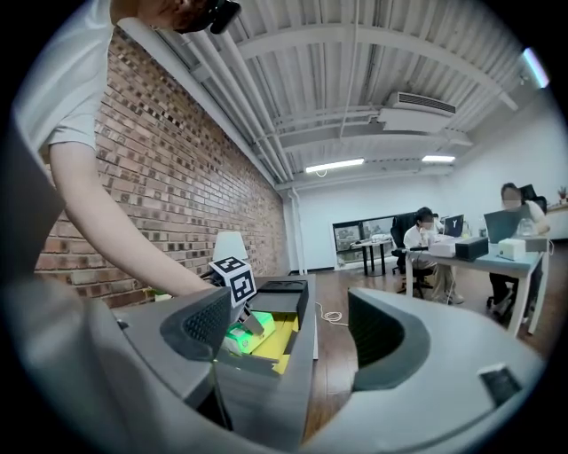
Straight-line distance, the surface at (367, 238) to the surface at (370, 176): 173 cm.
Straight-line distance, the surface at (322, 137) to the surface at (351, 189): 211 cm.
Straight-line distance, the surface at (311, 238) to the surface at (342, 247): 98 cm.
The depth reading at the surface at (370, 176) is 317 cm.
